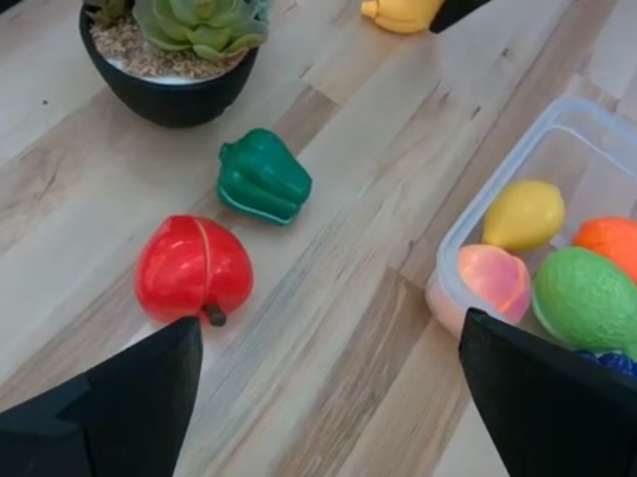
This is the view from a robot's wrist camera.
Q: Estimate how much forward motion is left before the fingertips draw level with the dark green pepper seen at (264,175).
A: 0.16 metres or so.
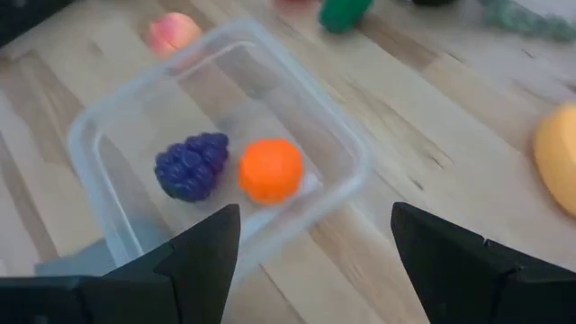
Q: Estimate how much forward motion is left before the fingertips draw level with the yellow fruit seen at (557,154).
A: 0.10 metres or so.
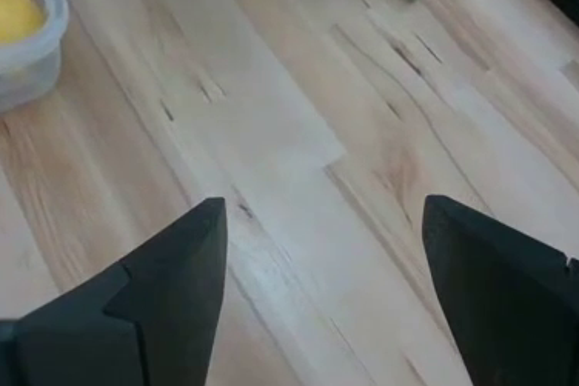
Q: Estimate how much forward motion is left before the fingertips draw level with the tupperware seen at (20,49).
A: 0.13 metres or so.
